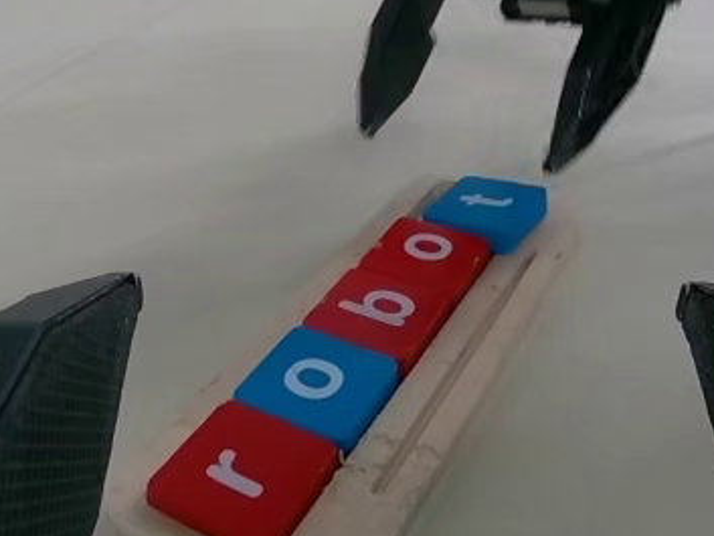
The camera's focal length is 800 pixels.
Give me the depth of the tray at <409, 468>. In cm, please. 16.8
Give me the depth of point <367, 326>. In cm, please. 20.1
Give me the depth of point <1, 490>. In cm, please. 6.4
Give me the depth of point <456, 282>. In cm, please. 21.7
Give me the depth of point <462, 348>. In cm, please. 20.3
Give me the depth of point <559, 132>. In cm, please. 25.3
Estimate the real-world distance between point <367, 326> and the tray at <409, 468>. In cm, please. 4.4
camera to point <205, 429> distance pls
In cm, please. 17.4
